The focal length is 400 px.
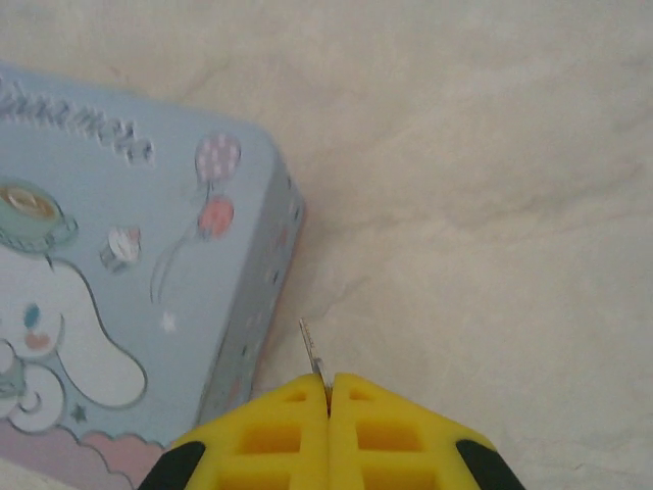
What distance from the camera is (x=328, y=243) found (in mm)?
201

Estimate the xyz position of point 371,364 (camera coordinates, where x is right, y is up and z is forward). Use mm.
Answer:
(24, -57, 191)

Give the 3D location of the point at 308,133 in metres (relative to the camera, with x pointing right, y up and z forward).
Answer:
(-0.007, 0.059, 0.210)

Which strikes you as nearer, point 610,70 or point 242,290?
point 242,290

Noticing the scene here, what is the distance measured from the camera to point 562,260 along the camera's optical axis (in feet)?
0.613

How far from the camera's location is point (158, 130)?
0.447 ft

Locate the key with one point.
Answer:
[314,355]

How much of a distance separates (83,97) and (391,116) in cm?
13.8

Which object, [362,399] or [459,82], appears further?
[459,82]

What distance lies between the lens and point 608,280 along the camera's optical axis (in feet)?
0.602

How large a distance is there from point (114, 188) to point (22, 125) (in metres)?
0.045

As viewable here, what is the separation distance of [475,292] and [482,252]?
1.9 cm

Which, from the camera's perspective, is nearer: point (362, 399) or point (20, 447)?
point (362, 399)

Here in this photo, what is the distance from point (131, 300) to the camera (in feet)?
0.428

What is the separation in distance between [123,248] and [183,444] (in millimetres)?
88

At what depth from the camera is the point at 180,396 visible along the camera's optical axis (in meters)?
0.125

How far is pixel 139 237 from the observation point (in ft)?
0.435

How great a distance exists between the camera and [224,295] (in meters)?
0.126
